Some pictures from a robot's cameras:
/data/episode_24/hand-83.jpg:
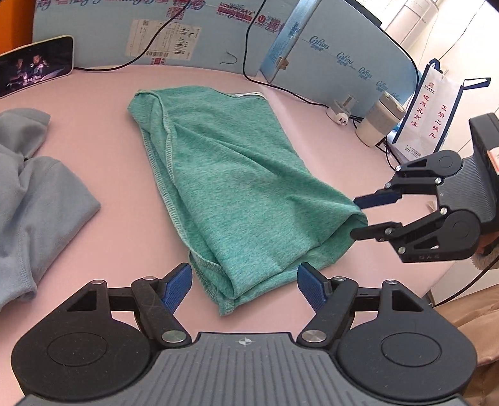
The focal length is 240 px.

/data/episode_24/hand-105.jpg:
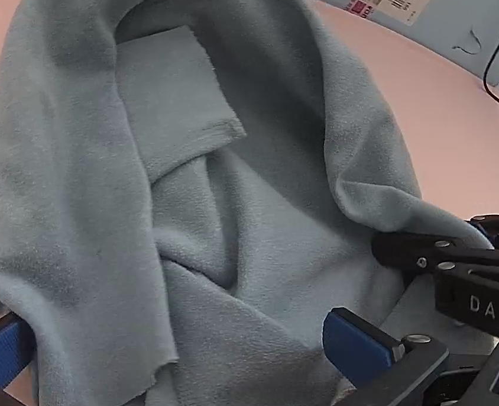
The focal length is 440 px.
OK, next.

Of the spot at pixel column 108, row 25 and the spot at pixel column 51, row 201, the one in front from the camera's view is the spot at pixel column 51, row 201.
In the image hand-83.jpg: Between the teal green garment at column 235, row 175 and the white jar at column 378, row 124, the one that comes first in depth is the teal green garment.
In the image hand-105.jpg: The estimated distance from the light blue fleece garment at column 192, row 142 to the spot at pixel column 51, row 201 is 6.1 cm.
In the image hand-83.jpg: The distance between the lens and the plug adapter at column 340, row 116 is 53.4 cm.
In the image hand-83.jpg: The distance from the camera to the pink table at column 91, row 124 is 23.7 cm.
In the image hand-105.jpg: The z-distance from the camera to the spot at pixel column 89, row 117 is 16.8 cm.
